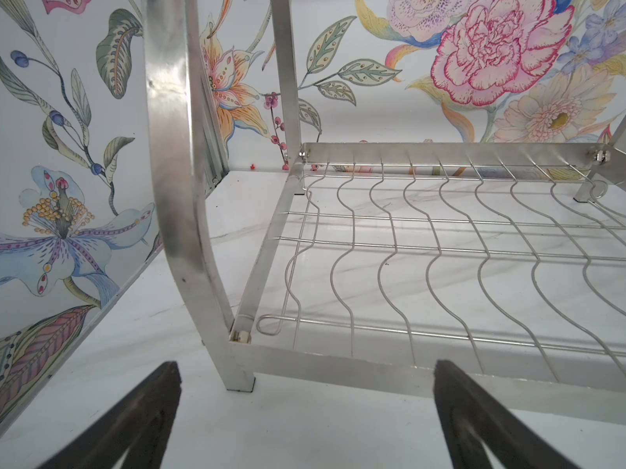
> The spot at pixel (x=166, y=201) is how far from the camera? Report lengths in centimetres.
About 11.4 cm
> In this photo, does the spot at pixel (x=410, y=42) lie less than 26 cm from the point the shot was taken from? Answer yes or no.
No
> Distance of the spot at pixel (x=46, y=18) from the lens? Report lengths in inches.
About 9.3 in
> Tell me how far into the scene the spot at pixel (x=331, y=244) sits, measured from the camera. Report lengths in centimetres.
About 30.6 cm
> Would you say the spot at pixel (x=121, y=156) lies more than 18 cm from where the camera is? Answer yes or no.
Yes
